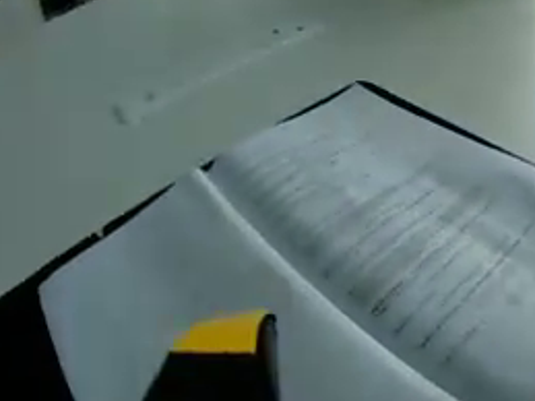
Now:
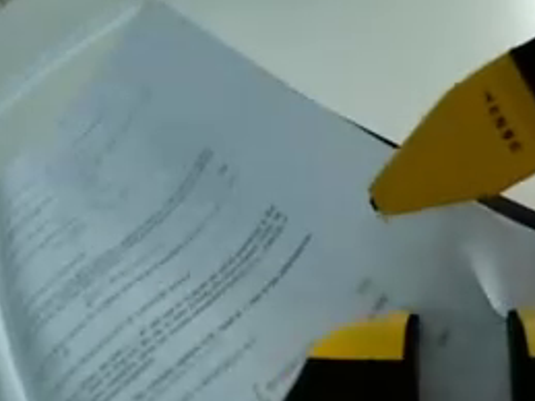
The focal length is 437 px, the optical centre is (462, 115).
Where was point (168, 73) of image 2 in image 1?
[359, 104]
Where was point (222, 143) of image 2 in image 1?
[429, 152]
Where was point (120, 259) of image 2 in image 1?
[384, 209]
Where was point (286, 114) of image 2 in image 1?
[463, 140]
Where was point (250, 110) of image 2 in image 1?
[439, 135]
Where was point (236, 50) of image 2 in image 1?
[404, 95]
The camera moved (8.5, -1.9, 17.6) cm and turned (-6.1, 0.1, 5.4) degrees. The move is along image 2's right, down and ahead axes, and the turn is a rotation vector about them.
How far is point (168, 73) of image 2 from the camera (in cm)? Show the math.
Same point in image 1: (359, 104)
Lens distortion: too large to triangulate
Depth: about 23.1 cm
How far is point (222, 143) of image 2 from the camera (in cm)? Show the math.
Same point in image 1: (429, 152)
Lens distortion: too large to triangulate
Depth: about 18.0 cm
